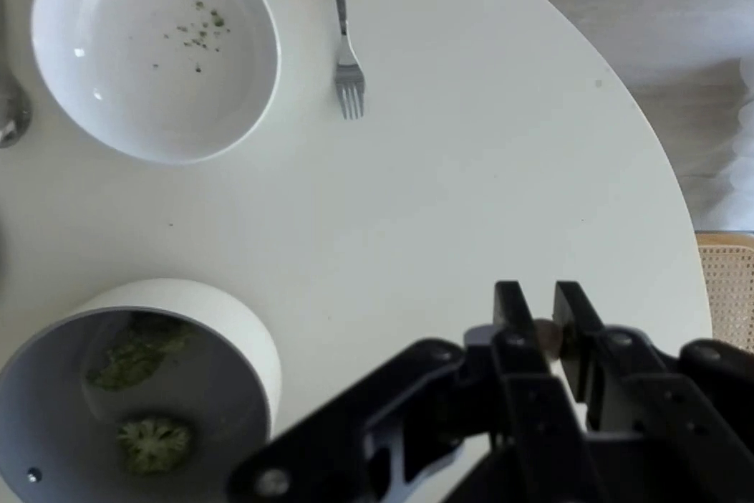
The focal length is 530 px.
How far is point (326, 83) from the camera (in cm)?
48.8
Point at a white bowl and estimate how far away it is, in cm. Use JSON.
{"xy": [167, 112], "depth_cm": 46.2}
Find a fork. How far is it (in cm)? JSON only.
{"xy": [349, 76], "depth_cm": 48.7}
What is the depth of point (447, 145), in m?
0.522
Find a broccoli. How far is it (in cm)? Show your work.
Position in the image: (155, 438)
Edge pixels: (122, 449), (192, 440)
Span in pixels = √((192 - 122)² + (449 - 440)²) = 71 px
True span ≈ 6.7 cm
Distance = focal length × true span / span in pixels = 530 × 6.7 / 71 = 50.0 cm
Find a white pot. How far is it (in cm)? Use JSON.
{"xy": [56, 416], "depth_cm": 48.4}
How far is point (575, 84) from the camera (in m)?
0.532
